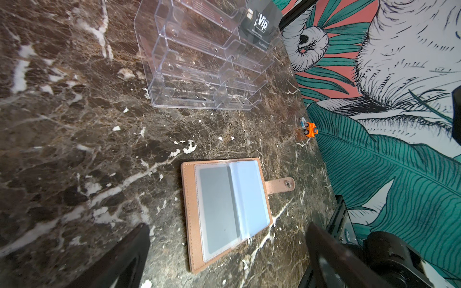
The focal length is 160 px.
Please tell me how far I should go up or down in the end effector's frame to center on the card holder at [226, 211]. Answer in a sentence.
The gripper's vertical error to the card holder at [226, 211], expressed in its own frame, is 3.1 inches down.
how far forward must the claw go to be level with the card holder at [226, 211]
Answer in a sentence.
Along where the gripper points, the separation between its tips and the card holder at [226, 211] is 3.2 inches.
